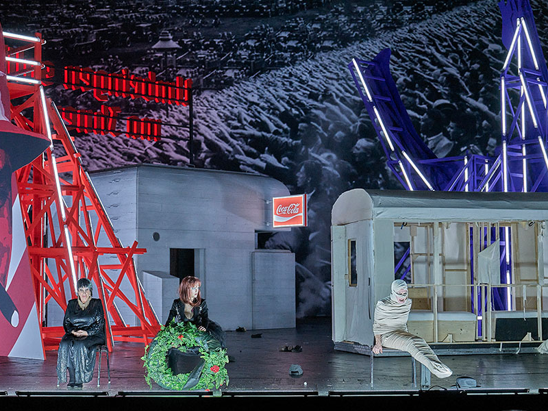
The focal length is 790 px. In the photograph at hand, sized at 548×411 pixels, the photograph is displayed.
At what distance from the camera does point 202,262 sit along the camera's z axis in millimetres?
20060

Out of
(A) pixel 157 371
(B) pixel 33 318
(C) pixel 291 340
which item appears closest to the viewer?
(A) pixel 157 371

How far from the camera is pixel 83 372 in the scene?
936 cm

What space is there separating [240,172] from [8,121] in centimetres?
866

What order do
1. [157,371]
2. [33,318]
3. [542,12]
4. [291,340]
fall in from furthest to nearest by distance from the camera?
[542,12] > [291,340] > [33,318] > [157,371]

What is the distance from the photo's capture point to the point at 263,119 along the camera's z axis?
3375cm

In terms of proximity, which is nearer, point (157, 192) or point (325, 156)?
point (157, 192)

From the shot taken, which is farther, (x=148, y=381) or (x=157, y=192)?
(x=157, y=192)

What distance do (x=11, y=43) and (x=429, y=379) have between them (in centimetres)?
2926

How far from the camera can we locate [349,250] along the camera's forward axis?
14.0m

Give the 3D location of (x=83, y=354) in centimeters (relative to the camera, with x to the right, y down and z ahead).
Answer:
(-226, 177, 937)

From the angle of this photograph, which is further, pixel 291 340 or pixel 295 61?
pixel 295 61

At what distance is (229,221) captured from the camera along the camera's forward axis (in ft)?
67.6

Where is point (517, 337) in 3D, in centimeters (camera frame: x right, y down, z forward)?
(423, 229, 1376)

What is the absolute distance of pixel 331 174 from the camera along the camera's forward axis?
32.4 meters

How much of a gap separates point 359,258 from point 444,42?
22.2m

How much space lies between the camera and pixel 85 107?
34977 mm

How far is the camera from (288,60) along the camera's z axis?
3413 cm

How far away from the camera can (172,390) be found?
870 centimetres

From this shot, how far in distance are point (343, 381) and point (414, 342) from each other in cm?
127

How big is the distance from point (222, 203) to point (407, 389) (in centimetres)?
1173

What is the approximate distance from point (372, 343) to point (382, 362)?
363mm

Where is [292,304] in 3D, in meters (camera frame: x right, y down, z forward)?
(0.50, 2.72, 21.71)
